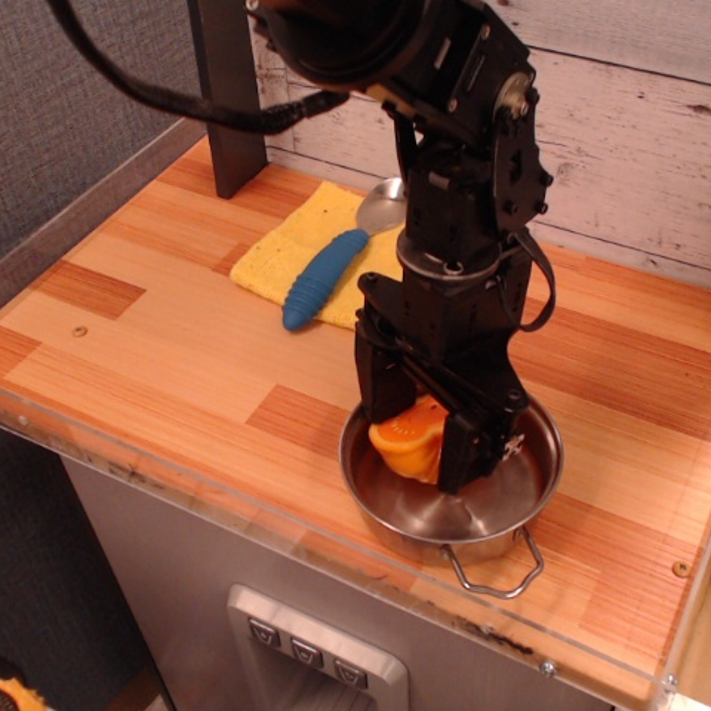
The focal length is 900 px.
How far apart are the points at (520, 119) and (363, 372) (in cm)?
15.1
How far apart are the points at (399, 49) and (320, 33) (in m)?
0.020
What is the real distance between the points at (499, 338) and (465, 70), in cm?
13.5
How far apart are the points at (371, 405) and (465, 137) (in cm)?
16.6
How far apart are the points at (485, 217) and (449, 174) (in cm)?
2.2
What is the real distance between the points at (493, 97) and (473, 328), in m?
0.105
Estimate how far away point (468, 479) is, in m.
0.393
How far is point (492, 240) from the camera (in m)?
0.338
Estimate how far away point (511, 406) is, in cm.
34.1
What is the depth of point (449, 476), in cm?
37.8
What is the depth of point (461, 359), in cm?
36.0
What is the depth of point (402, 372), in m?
0.416
